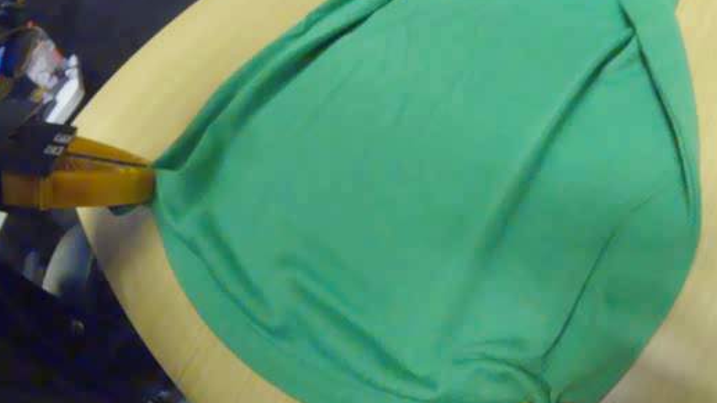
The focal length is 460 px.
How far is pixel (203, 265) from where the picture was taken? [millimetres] 243 mm
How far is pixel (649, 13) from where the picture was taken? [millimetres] 205 mm
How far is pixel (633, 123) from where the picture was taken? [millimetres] 169 mm
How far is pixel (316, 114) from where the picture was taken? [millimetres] 269 mm
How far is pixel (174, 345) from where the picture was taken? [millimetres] 227 mm
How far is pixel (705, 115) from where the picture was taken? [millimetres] 154 mm
